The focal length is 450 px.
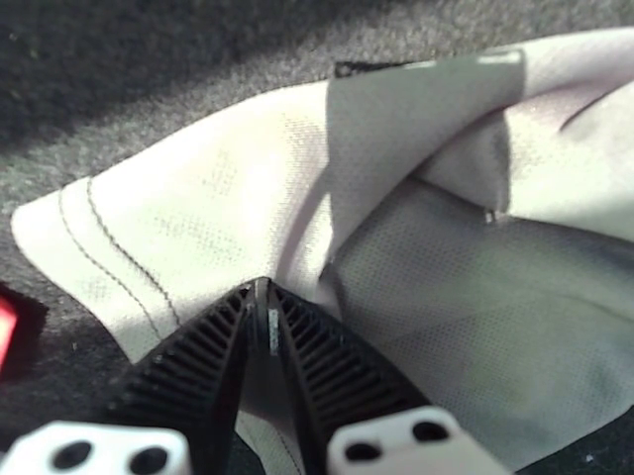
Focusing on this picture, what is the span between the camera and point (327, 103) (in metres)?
0.107

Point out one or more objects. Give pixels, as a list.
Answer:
- grey mesh-knit shirt (446, 298)

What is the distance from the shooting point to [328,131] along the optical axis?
0.354ft

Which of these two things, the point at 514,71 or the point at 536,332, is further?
the point at 536,332

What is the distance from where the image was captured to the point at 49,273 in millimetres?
121

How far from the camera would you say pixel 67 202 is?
0.384ft

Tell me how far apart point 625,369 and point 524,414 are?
0.111 ft

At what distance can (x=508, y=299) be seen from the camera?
13.7cm

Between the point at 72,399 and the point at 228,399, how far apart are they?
0.260 ft

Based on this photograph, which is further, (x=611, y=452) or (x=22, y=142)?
(x=611, y=452)

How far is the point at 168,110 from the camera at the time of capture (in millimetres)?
110

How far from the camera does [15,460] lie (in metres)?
0.067

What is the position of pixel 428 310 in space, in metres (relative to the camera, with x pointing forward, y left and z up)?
(0.136, -0.037, -0.024)

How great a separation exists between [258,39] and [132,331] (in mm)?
85

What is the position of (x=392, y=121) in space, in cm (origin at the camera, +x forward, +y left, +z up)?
(10.5, -2.0, 2.6)

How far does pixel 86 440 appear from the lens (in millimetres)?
71
